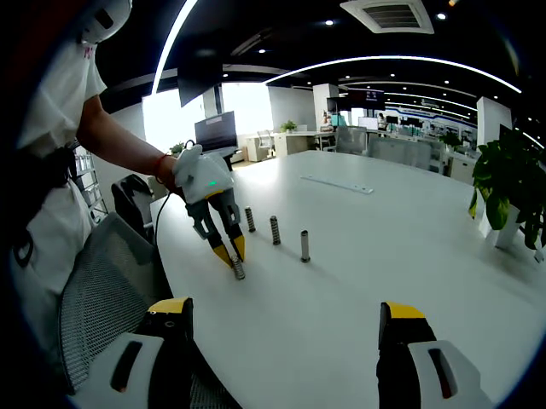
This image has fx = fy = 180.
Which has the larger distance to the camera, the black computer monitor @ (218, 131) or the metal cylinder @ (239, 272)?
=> The black computer monitor.
